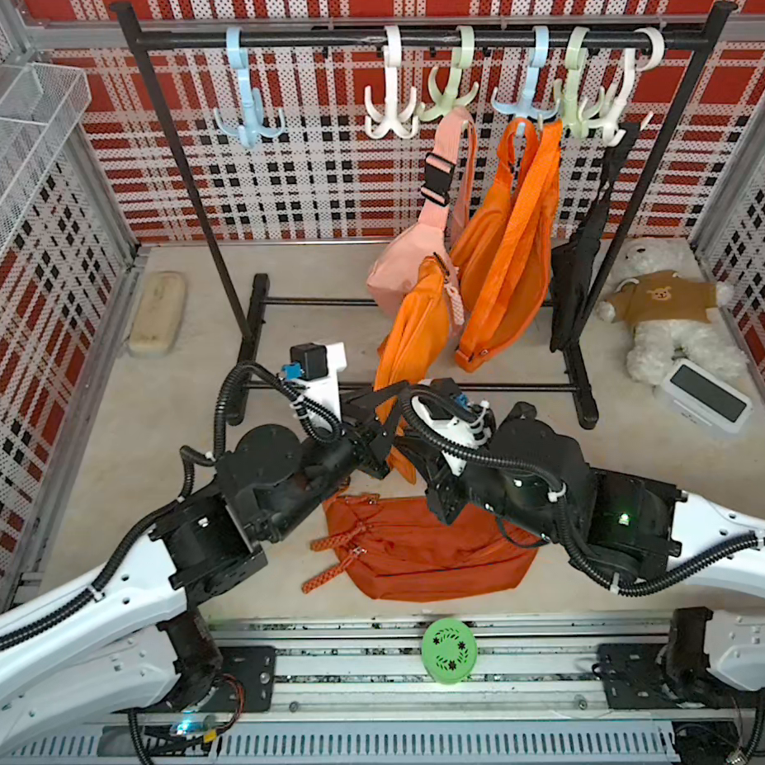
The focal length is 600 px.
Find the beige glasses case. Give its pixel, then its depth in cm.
(160, 309), 108.9 cm
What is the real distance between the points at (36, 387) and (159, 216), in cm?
41.3
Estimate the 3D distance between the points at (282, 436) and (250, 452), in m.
0.029
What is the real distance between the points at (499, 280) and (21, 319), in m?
0.727
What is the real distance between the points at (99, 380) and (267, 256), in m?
0.416
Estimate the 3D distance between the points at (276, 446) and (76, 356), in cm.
73.7
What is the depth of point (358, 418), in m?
0.585
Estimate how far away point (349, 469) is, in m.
0.593
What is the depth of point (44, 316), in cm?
98.9
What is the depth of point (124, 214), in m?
1.216
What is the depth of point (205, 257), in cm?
89.9
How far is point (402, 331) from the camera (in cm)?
66.4
